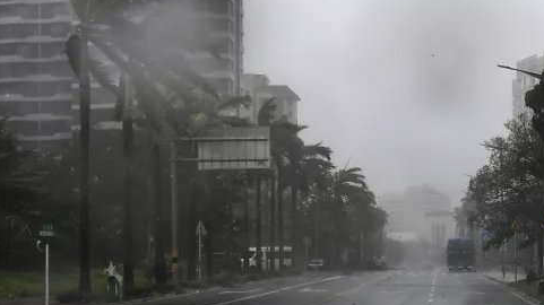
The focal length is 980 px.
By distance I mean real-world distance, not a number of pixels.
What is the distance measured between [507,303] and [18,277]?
936 inches

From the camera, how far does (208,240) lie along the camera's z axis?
61543 mm

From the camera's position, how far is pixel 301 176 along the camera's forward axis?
253 ft

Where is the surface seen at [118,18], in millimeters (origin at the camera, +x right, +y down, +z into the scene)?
(-5469, -4771, 35270)

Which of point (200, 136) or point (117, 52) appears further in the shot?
point (200, 136)

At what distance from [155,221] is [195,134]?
5.13m

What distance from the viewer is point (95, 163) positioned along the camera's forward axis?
63195 mm

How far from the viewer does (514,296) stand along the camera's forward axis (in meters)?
36.0

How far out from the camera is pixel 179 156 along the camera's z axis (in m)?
46.8

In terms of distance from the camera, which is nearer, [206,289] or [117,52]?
[117,52]

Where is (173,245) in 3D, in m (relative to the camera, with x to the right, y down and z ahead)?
(-4.52, 4.31, 45.20)

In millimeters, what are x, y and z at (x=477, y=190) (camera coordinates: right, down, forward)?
(11047, 2035, 51980)

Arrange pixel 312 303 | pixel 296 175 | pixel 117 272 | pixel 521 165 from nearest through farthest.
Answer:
pixel 312 303, pixel 117 272, pixel 521 165, pixel 296 175

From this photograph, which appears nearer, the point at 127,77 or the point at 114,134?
the point at 127,77

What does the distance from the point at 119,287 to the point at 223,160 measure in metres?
11.9

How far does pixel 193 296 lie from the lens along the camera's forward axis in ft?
123

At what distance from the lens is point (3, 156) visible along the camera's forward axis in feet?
165

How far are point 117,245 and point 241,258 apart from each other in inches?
749

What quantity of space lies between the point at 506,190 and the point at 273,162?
91.7 feet

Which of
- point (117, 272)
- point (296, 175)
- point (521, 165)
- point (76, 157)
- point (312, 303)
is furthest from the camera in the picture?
point (296, 175)

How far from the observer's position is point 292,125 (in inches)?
2796

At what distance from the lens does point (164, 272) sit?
4312 centimetres

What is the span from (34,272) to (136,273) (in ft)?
20.8
